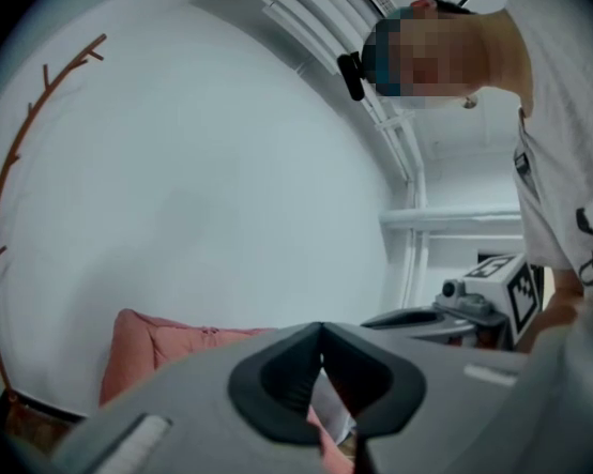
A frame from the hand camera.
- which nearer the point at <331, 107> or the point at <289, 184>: The point at <289, 184>.
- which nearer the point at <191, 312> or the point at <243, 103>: The point at <191, 312>.
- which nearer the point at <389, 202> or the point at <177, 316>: The point at <177, 316>.
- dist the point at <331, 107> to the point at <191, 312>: 194.6 cm.
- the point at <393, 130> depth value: 139.0 cm.
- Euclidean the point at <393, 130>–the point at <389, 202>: 102.0 cm.
